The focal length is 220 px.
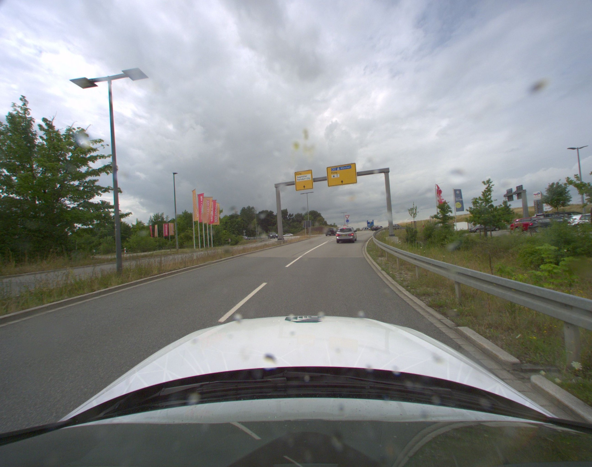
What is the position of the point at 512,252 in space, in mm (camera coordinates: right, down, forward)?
(14411, 1342, 15041)

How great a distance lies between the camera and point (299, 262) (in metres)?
10.7

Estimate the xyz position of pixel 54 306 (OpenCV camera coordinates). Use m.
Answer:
(-5.07, 1.51, 4.58)

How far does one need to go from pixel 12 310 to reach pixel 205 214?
3116 centimetres

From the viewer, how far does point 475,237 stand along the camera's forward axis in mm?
20787

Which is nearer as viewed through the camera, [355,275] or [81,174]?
[355,275]

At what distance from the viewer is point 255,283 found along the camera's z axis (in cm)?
658

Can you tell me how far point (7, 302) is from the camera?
5.15 meters

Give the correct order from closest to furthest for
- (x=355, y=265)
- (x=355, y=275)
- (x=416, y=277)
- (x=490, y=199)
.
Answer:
1. (x=416, y=277)
2. (x=355, y=275)
3. (x=355, y=265)
4. (x=490, y=199)

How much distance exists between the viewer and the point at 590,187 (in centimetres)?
960

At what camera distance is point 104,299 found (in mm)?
5177

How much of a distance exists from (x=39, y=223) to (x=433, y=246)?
3421 centimetres

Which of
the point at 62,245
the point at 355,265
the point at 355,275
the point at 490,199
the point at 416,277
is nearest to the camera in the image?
the point at 416,277

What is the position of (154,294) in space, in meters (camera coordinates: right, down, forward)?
(-3.69, 1.54, 5.58)

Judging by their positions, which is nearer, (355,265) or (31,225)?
(355,265)

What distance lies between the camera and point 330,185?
75.2 feet

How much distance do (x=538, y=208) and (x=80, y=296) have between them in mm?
62740

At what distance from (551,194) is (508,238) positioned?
16687 millimetres

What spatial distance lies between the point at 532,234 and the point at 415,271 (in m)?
14.8

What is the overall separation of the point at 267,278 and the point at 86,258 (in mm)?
12089

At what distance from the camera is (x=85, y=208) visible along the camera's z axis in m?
17.4

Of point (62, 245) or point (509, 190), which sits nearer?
point (62, 245)

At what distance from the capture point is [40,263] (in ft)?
34.4
